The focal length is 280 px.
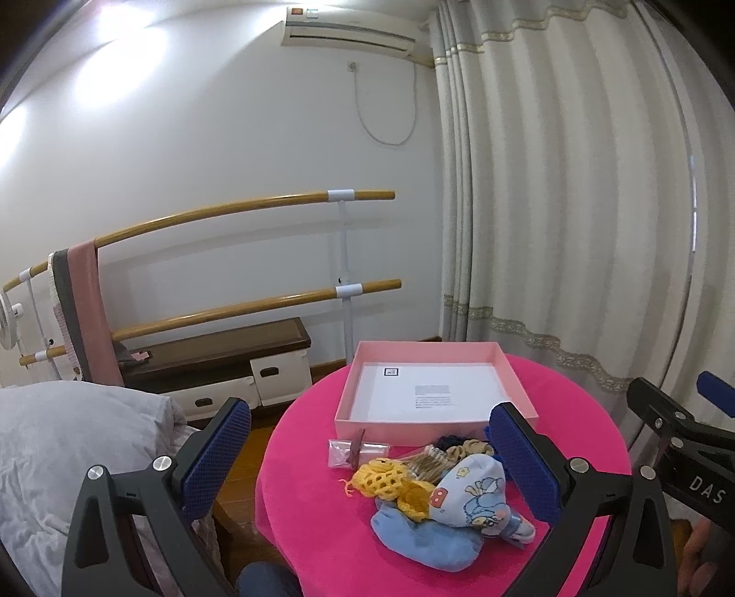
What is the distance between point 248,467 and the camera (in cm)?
122.9

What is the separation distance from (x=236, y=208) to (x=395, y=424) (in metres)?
1.281

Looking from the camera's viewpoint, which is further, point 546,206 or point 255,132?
point 255,132

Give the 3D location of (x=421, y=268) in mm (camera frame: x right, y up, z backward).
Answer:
(376, 379, -2148)

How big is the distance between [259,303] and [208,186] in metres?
0.783

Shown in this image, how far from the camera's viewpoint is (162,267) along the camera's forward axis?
1396mm

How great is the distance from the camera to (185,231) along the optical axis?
4.575ft

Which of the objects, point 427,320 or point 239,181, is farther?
point 427,320

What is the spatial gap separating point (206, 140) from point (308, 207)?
2.581ft

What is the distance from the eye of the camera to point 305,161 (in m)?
1.548

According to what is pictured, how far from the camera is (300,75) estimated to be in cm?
130.0

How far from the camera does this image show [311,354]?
6.547 ft

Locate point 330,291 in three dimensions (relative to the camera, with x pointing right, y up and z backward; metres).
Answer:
(-0.215, 0.144, -1.518)

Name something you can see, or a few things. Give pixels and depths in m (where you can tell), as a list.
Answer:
- light blue cloth (423, 537)
- cartoon-print cloth (473, 492)
- pink box (434, 416)
- grey duvet (60, 441)
- low wooden bench (216, 354): 1.396 m
- small clear packet (342, 453)

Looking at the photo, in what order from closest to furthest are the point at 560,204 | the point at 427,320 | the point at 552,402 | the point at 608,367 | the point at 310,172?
the point at 552,402
the point at 608,367
the point at 560,204
the point at 310,172
the point at 427,320

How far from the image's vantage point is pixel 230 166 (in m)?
1.372

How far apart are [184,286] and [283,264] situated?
0.641m

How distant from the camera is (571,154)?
2.993 ft
